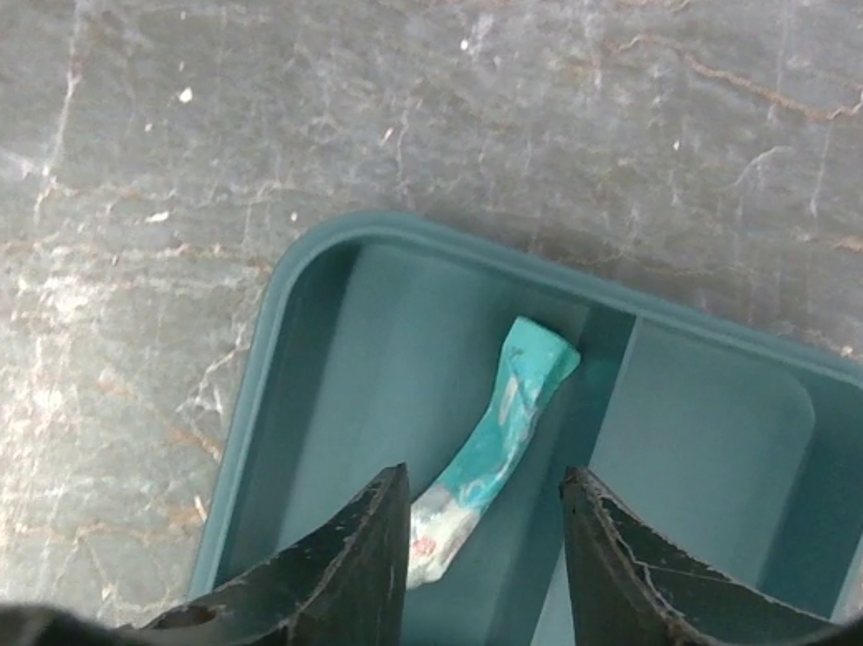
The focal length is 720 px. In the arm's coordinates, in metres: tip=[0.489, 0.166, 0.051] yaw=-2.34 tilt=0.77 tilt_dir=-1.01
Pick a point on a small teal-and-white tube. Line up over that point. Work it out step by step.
Small teal-and-white tube: pixel (499, 439)
Spot straight below the gripper: (462, 453)
Gap right in the image: about 0.009 m
Gap up in the image: about 0.003 m
Image right, in the arm's axes = (cos(yaw), sin(yaw)) = (cos(-2.34), sin(-2.34)) = (-0.696, -0.718)
Image up, in the arm's axes = (-sin(yaw), cos(yaw)) = (0.718, -0.696)
Move = gap right * image right + gap up * image up = 0.009 * (-0.696, -0.718) + 0.003 * (0.718, -0.696) = (-0.004, -0.009) m
Target = tip + move = (0.489, 0.166) + (-0.004, -0.009) = (0.485, 0.157) m
Length of the move = sqrt((-0.004)^2 + (-0.009)^2) = 0.010 m
Lined up already (within 0.02 m)? 0.010 < 0.02, so yes
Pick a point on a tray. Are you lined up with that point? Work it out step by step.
Tray: pixel (855, 431)
Spot straight below the gripper: (462, 453)
Gap right in the image: about 0.102 m
Gap up in the image: about 0.003 m
Image right, in the arm's axes = (cos(yaw), sin(yaw)) = (cos(-2.34), sin(-2.34)) = (-0.696, -0.718)
Image up, in the arm's axes = (-sin(yaw), cos(yaw)) = (0.718, -0.696)
Move = gap right * image right + gap up * image up = 0.102 * (-0.696, -0.718) + 0.003 * (0.718, -0.696) = (-0.069, -0.075) m
Target = tip + move = (0.489, 0.166) + (-0.069, -0.075) = (0.420, 0.091) m
Length of the move = sqrt((-0.069)^2 + (-0.075)^2) = 0.102 m
Lined up (within 0.02 m)? 0.102 >= 0.02, so no
